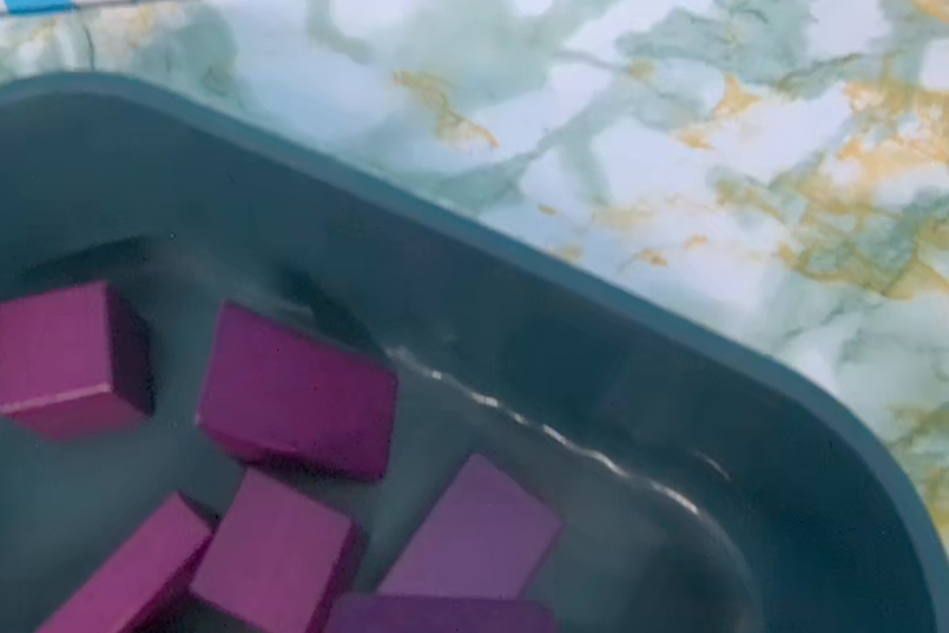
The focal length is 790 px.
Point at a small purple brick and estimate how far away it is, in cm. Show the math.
Position in the image: (298, 400)
Edge pixels: (206, 375), (393, 418)
Size in pixels = sqrt((393 - 206)**2 + (418 - 375)**2) = 192 px
Physical size ~ 5.2 cm
Depth = focal length * physical size / size in pixels = 790 * 5.2 / 192 = 21.4 cm
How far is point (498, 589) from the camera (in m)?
0.195
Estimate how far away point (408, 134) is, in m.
0.260
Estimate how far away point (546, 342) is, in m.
0.186
